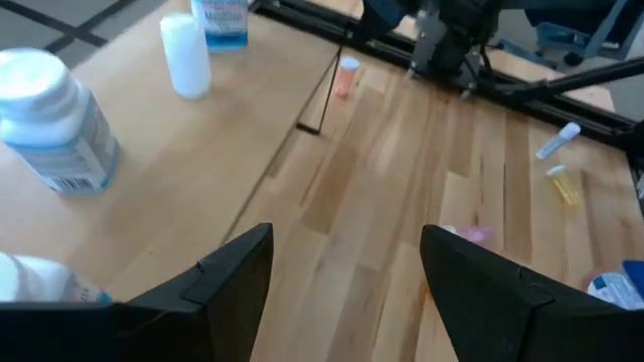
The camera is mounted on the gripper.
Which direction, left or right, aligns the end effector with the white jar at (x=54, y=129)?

Left

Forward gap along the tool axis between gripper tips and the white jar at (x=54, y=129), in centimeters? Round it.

8 centimeters

